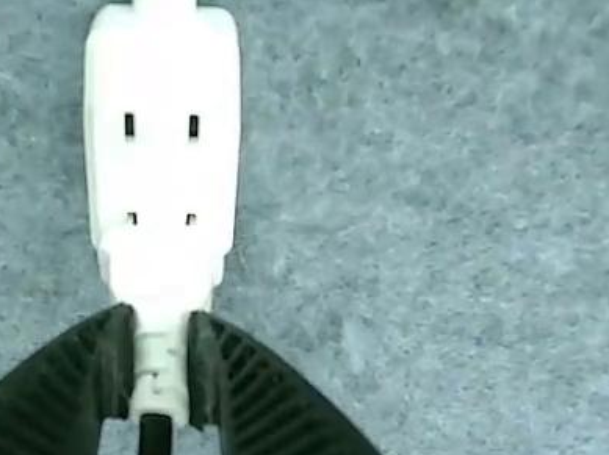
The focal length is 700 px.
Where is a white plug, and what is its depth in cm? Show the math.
Position in the image: (162, 57)
Opposite edges: (90, 197), (235, 197)
Size in the image = 235 − 90 = 145 px
True size ≈ 2.7 cm
Distance = focal length × true size / size in the image = 700 × 2.7 / 145 = 13.0 cm
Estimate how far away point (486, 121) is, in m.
0.148
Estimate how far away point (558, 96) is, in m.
0.145
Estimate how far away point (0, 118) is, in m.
0.151
